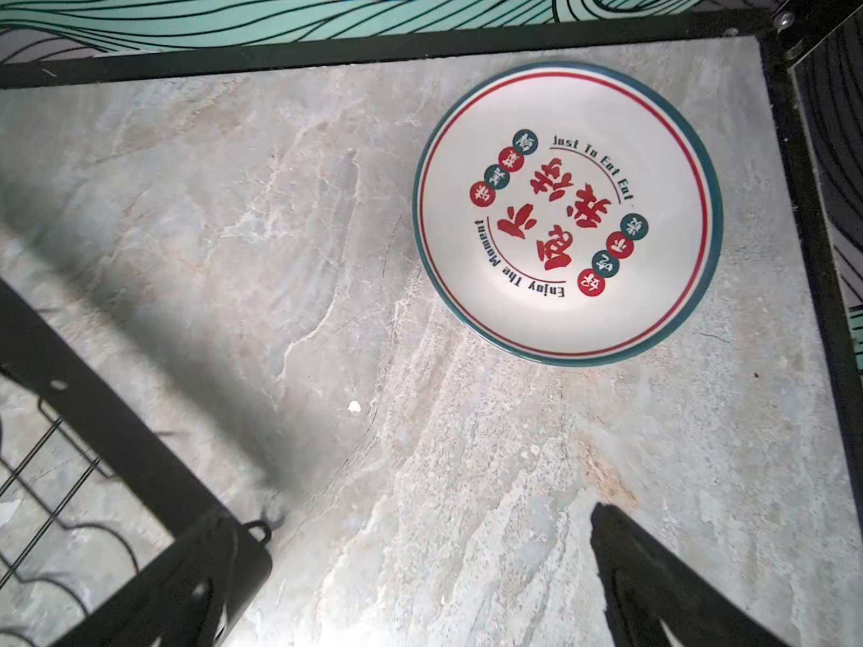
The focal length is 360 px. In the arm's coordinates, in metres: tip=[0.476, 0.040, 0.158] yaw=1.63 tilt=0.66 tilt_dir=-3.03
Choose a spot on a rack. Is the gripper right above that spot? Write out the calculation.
Rack: pixel (46, 359)
Going straight down, the gripper lands at: (415, 446)
Gap right in the image ≈ -0.213 m
Gap up in the image ≈ 0.050 m
Image right, in the arm's axes = (cos(yaw), sin(yaw)) = (cos(1.63), sin(1.63)) = (-0.059, 0.998)
Image up, in the arm's axes = (-sin(yaw), cos(yaw)) = (-0.998, -0.059)
Move = gap right × image right + gap up × image up = -0.213 × (-0.059, 0.998) + 0.050 × (-0.998, -0.059) = (-0.037, -0.216) m
Goal = tip + move = (0.476, 0.040) + (-0.037, -0.216) = (0.439, -0.176) m
Distance to move = √((-0.037)² + (-0.216)²) = 0.219 m
Lined up (within 0.02 m)? 0.219 ≥ 0.02, so no
